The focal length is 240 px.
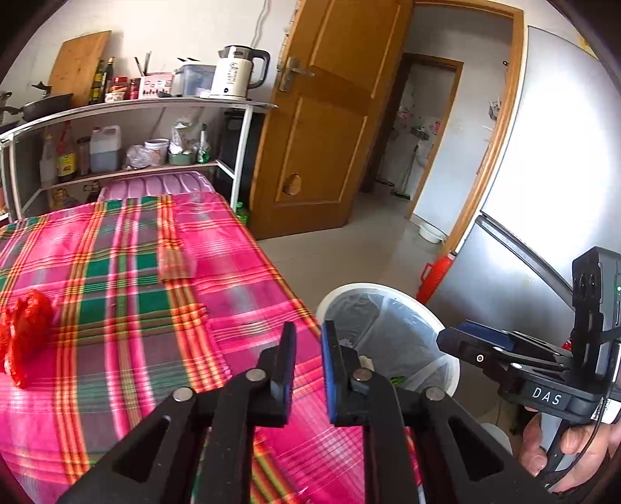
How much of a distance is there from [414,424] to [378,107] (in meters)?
1.622

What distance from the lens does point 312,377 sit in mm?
196

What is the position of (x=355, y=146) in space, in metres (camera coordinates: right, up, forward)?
(0.300, 0.743, 1.328)

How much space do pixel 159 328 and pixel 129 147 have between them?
1113 millimetres

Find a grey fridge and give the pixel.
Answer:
(543, 194)

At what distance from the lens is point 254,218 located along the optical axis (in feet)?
3.979

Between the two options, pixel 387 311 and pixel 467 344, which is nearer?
pixel 467 344

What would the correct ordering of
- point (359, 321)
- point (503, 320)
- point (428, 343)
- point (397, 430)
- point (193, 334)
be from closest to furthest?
point (397, 430) < point (193, 334) < point (428, 343) < point (359, 321) < point (503, 320)

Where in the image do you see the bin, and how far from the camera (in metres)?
(401,329), 0.414 metres

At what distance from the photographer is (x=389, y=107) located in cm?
227.9

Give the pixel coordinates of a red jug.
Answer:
[437,277]

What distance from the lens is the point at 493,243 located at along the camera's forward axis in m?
0.527

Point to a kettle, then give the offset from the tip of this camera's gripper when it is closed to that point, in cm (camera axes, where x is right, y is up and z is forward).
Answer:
[237, 74], offset (-25.4, 73.8, 50.3)

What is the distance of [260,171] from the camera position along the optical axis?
1.065 m

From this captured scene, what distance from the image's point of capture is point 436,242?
2.085 metres

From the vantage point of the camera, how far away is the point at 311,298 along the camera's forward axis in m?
1.053

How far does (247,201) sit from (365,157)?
834mm

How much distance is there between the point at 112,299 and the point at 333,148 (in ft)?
4.306

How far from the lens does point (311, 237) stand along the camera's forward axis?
59.00 inches

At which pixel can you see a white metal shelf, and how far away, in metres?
[241, 105], 0.760 metres

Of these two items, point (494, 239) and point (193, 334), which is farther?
point (494, 239)

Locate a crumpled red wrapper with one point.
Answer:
(27, 330)

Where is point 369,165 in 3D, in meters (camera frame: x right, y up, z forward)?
(0.761, 1.231, 2.649)
